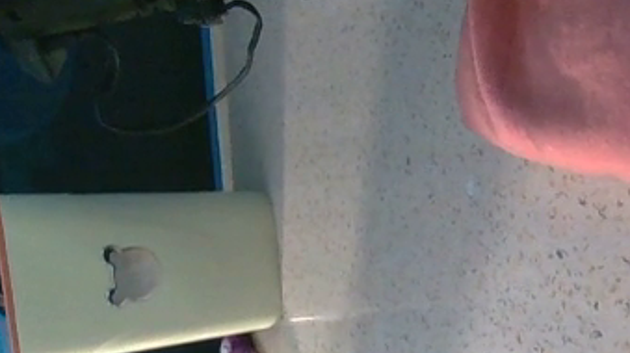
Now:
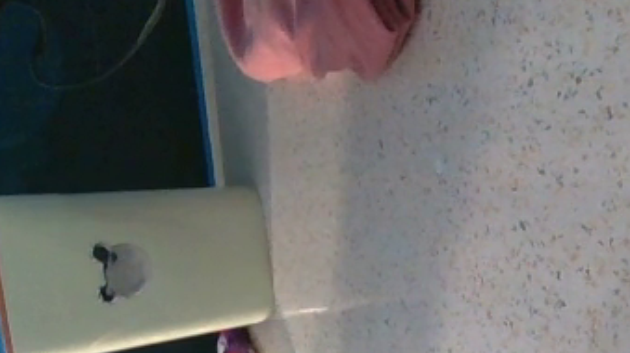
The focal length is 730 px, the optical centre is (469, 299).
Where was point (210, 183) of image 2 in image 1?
[218, 186]
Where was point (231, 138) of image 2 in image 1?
[242, 142]
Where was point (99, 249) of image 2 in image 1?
[109, 252]
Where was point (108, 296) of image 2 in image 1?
[117, 299]
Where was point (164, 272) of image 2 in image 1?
[174, 276]
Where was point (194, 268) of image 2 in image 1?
[204, 273]
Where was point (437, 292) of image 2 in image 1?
[463, 313]
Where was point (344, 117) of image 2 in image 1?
[369, 132]
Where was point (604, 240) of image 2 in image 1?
out of view
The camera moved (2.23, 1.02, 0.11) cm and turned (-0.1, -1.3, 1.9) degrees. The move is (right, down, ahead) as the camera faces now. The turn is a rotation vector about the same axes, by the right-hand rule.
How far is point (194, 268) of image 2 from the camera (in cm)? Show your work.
Match in image 1: (204, 273)
Lens distortion: small
Corrected for the turn = (204, 273) rotated by (0.1, 1.3, -1.9) degrees = (222, 280)
Disparity in x = 222 − 194 = 28 px
Pixels from centre = 222 − 469 = -247 px
Depth = (focal length × move right − pixels from centre × move ahead) ÷ disparity = (730 × 2.23 − (-247) × 0.11) ÷ 28 = (1627.9 − (-27.17)) ÷ 28 = 1655.07 ÷ 28 = 59.1 cm
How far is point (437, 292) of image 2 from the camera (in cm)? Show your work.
Match in image 1: (463, 313)
Lens distortion: small
Corrected for the turn = (463, 313) rotated by (0.1, 1.3, -1.9) degrees = (480, 312)
Disparity in x = 480 − 437 = 43 px
Pixels from centre = 480 − 469 = 11 px
Depth = (focal length × move right − pixels from centre × move ahead) ÷ disparity = (730 × 2.23 − 11 × 0.11) ÷ 43 = (1627.9 − 1.21) ÷ 43 = 1626.69 ÷ 43 = 37.8 cm
